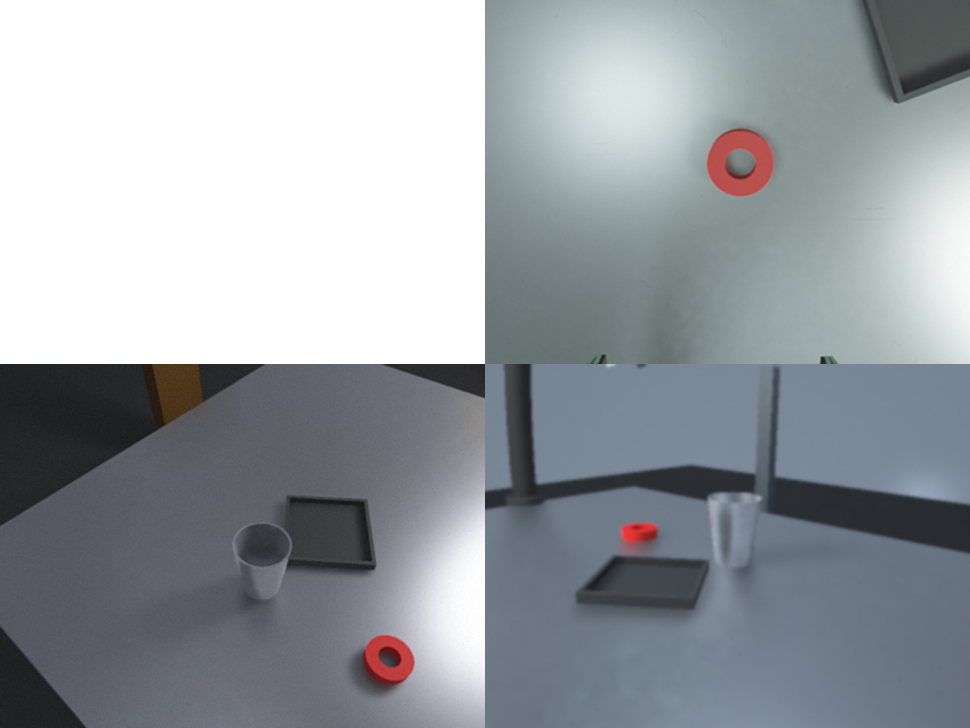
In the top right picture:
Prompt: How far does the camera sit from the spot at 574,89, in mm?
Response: The depth is 462 mm.

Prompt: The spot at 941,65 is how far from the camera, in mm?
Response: 436 mm from the camera.

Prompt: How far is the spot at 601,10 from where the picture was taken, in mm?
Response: Approximately 441 mm.

